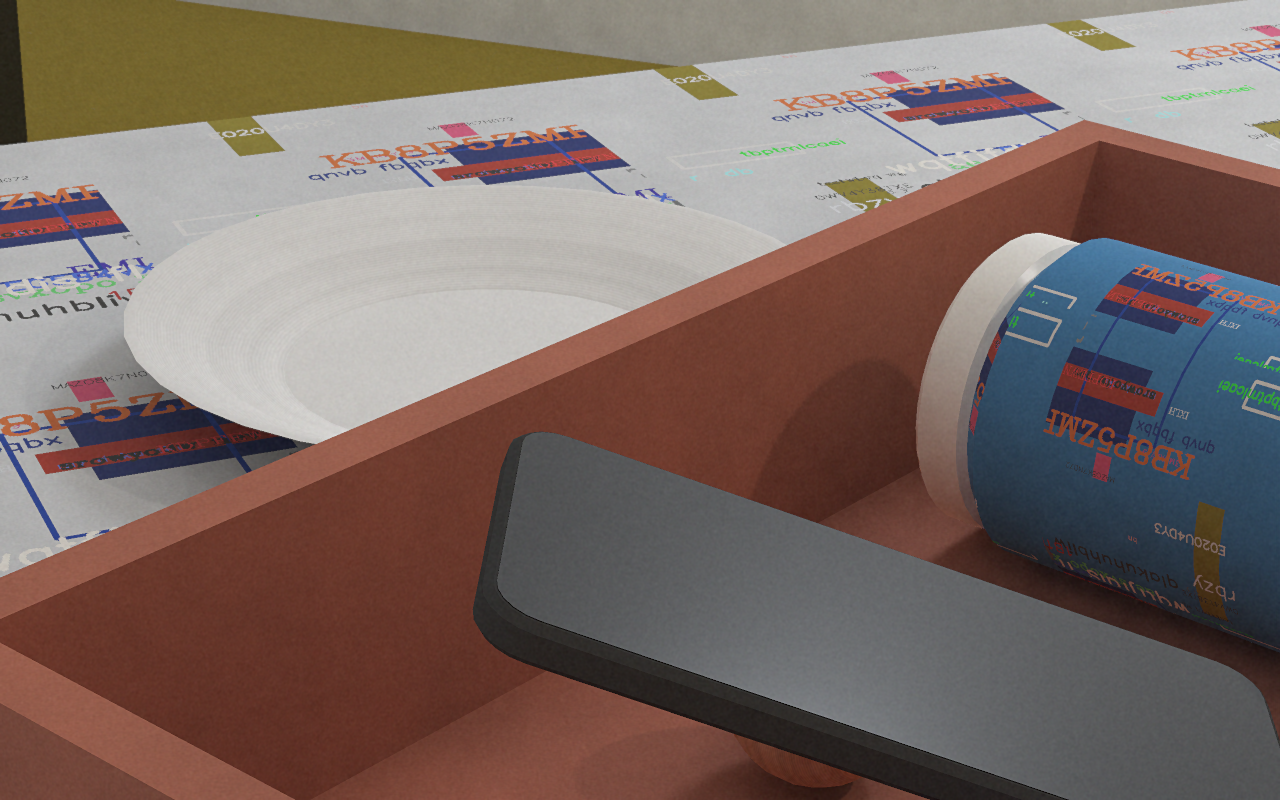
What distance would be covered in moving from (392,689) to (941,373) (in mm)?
155

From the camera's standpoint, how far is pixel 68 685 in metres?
0.466

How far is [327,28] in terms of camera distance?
12.596 feet

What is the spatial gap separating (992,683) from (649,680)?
2.76 inches

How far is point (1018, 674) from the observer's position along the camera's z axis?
48.6 cm

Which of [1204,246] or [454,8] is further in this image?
[454,8]

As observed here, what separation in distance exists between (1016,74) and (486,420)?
20.66 inches

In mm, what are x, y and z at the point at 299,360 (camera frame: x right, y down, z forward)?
(-97, -11, 775)

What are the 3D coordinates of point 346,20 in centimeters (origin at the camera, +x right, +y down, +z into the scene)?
(-41.7, -53.9, 386.6)

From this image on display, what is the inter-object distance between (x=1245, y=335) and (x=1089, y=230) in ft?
0.501

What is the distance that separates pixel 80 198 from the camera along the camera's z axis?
0.907 metres

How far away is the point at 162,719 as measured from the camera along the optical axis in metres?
0.527

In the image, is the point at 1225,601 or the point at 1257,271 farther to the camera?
the point at 1257,271

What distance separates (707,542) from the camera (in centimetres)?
48.8

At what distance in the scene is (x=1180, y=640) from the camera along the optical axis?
636mm

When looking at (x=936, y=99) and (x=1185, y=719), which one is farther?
(x=936, y=99)

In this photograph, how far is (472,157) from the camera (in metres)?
0.952
